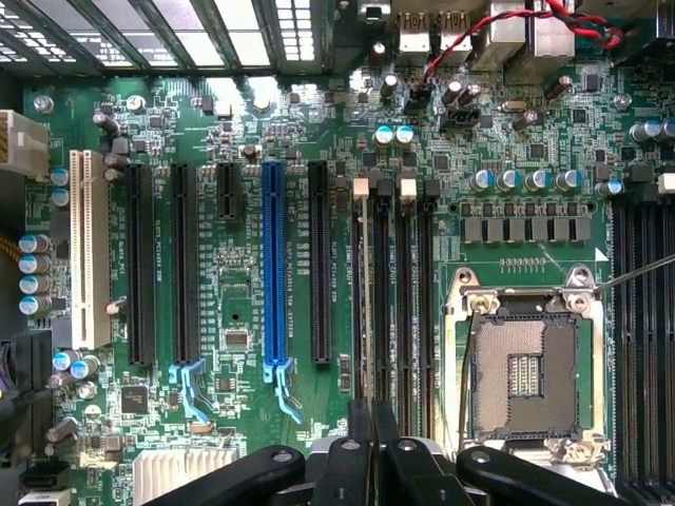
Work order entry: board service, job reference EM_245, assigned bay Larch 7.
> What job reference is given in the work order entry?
EM_245
> What distance is there between point (46, 393) and the bare CPU socket at pixel (524, 364) (cm)? No need to be exact. Reply in plain English.
A string stretched from point (46, 393) to the bare CPU socket at pixel (524, 364) would measure 22cm.
> How far from the camera would you say point (46, 393) is (cm)? No need to be exact. Reply in plain English.
The distance between the lens and point (46, 393) is 18cm.
> Tell me the distance between the camera and point (113, 133). [cm] No need to be exact. Reply in plain English.
The camera depth at point (113, 133) is 19cm.
> what depth is the bare CPU socket at pixel (524, 364) at
[cm] No need to be exact. Reply in plain English.
In camera coordinates, the bare CPU socket at pixel (524, 364) has a depth of 19cm.
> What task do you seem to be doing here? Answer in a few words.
Working on a computer's motherboard
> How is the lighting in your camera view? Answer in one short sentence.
The scene is brightly lit, with some glare near the top left.
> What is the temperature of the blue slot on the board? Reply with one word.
Unknown
